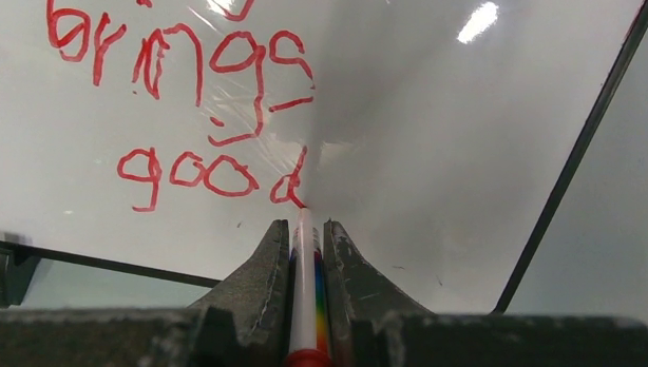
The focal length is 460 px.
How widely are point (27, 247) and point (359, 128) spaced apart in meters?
0.172

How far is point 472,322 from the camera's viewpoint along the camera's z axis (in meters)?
0.035

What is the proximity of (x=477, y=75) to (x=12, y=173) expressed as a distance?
0.679ft

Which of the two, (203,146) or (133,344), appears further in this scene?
(203,146)

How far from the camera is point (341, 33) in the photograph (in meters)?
0.175

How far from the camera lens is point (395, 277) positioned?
224 mm

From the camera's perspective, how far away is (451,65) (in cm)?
18.0

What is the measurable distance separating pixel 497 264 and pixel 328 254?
136 mm

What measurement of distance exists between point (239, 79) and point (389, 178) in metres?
0.077

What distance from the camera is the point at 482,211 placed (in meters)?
0.208

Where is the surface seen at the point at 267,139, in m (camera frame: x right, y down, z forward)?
(-0.024, -0.019, 0.194)

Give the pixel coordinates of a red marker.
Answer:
[305,283]

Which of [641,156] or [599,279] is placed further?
[641,156]

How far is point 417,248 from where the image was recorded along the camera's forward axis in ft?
0.712

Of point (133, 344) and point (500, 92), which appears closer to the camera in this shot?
point (133, 344)

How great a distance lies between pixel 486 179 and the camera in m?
0.201

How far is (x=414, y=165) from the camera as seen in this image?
7.82 inches

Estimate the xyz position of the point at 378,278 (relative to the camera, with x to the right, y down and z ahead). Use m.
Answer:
(0.011, 0.020, 0.095)
